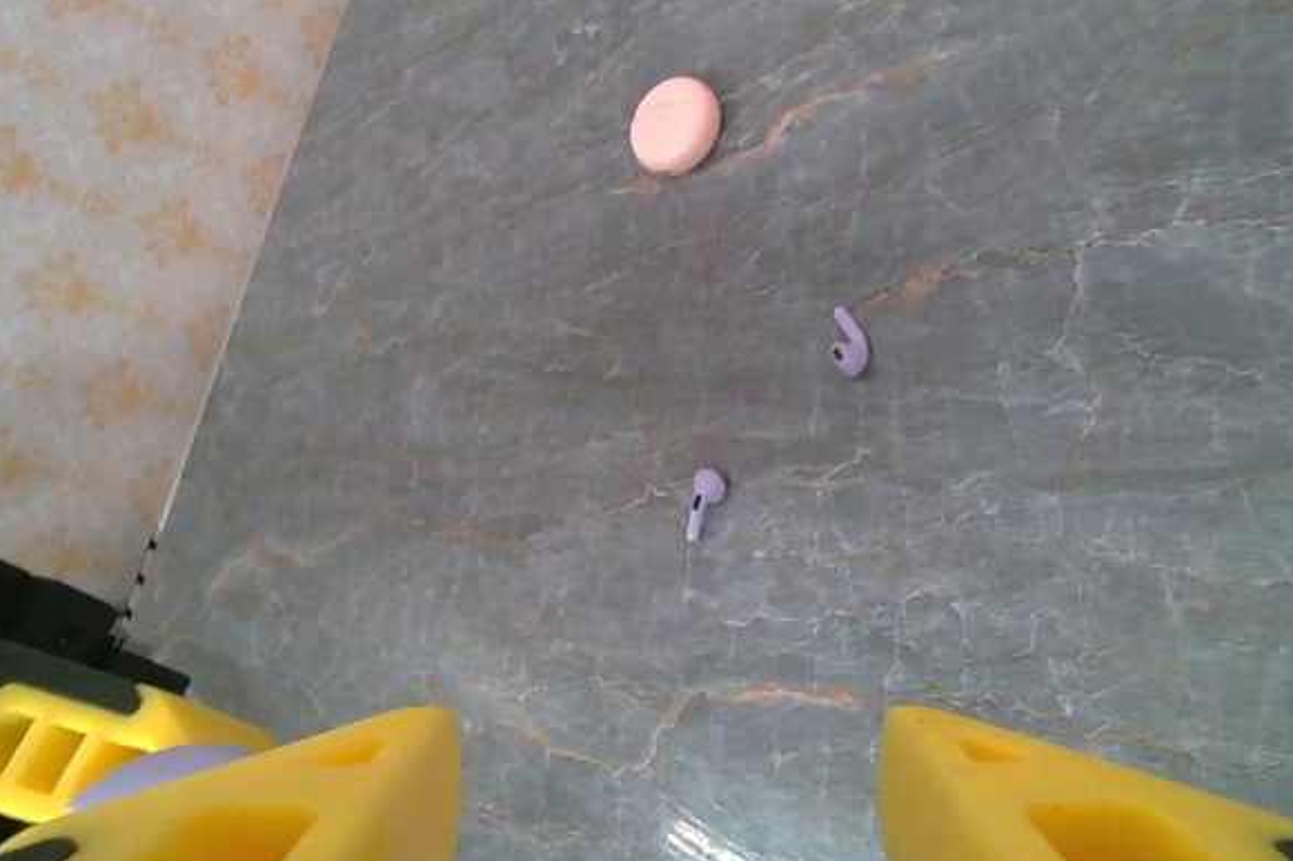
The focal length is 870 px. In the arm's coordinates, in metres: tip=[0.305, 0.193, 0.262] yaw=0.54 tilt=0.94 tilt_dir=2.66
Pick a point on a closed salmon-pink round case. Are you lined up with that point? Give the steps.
Closed salmon-pink round case: at (675, 123)
Where the gripper would land if it went straight down: (1102, 709)
Gap right in the picture ≈ -0.152 m
Gap up in the picture ≈ 0.274 m
Picture right, in the arm's axes = (cos(yaw), sin(yaw)) = (cos(0.54), sin(0.54)) = (0.858, 0.514)
Picture up, in the arm's axes = (-sin(yaw), cos(yaw)) = (-0.514, 0.858)
Move = gap right * picture right + gap up * picture up = -0.152 * (0.858, 0.514) + 0.274 * (-0.514, 0.858) = (-0.271, 0.157) m
Target = tip + move = (0.305, 0.193) + (-0.271, 0.157) = (0.034, 0.350) m
Length of the move = sqrt((-0.271)^2 + 0.157^2) = 0.313 m
Lined up (within 0.02 m)? 0.313 >= 0.02, so no
